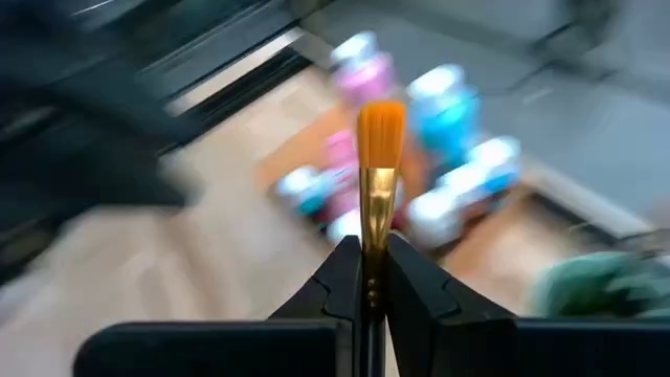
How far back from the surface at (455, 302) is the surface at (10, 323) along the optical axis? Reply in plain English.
About 41 centimeters.
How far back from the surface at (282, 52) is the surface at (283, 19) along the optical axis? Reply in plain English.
About 218 centimeters.
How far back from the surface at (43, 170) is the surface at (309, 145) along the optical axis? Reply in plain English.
About 31 centimeters.
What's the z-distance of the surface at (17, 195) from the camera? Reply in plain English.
The camera is 12 centimeters from the surface at (17, 195).
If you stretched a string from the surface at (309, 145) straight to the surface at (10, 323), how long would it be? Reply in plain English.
Best guess: 49 centimeters.
